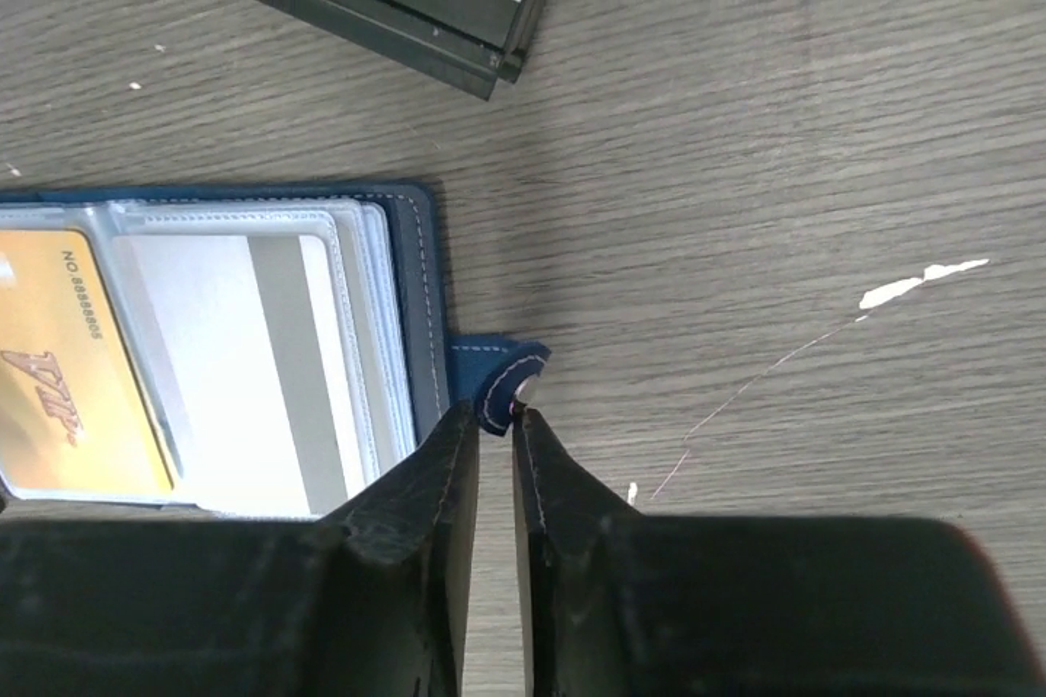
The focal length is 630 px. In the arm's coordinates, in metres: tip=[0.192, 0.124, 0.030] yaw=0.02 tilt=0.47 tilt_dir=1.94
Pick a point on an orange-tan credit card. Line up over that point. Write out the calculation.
Orange-tan credit card: at (8, 297)
Spot straight below the gripper: (502, 398)
Error right in the image ~ -0.132 m
Error up in the image ~ 0.020 m
Image right, in the arm's axes = (cos(yaw), sin(yaw)) = (cos(0.02), sin(0.02)) = (1.000, 0.020)
Image up, in the arm's axes = (-sin(yaw), cos(yaw)) = (-0.020, 1.000)
Move = error right * image right + error up * image up = -0.132 * (1.000, 0.020) + 0.020 * (-0.020, 1.000) = (-0.132, 0.017) m
Target = tip + move = (0.192, 0.124) + (-0.132, 0.017) = (0.060, 0.141) m
Length of the move = sqrt((-0.132)**2 + 0.017**2) = 0.133 m
Lined up before the move (within 0.02 m)? 0.133 >= 0.02, so no
